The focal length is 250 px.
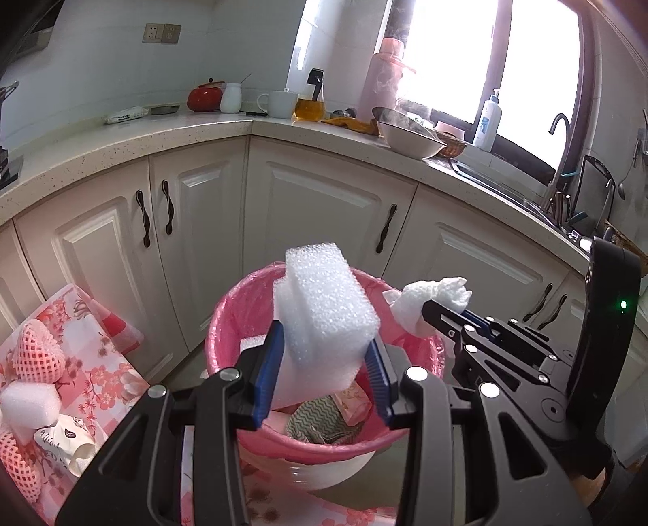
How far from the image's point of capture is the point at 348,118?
716 mm

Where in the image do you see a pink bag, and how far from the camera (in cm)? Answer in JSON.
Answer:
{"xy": [227, 324], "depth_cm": 24.7}

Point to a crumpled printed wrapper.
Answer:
(67, 441)

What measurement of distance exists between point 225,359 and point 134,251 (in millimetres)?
362

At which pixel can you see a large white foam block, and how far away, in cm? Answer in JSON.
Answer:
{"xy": [324, 308], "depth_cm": 10.5}

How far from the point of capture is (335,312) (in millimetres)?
104

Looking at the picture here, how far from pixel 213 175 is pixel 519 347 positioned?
25.29 inches

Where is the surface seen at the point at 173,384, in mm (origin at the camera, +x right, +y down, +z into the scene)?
(-505, 399, 670)

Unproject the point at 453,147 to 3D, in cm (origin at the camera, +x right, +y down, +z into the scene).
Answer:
(41.3, -37.7, 64.5)

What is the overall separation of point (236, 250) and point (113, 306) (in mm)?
443

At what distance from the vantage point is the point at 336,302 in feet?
0.353

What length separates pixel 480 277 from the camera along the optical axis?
0.493 m

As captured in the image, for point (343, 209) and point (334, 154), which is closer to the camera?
point (334, 154)

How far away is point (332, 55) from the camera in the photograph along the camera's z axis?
2.572ft

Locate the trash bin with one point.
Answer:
(324, 465)

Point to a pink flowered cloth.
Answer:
(109, 356)

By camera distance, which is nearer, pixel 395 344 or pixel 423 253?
pixel 395 344

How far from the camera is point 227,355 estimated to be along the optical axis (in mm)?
240

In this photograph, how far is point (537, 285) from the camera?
433 mm

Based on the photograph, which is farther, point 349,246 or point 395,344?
point 349,246

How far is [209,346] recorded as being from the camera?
0.195 meters

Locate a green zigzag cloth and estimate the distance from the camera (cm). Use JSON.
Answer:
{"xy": [320, 421], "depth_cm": 31.2}

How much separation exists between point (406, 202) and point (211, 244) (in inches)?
20.40
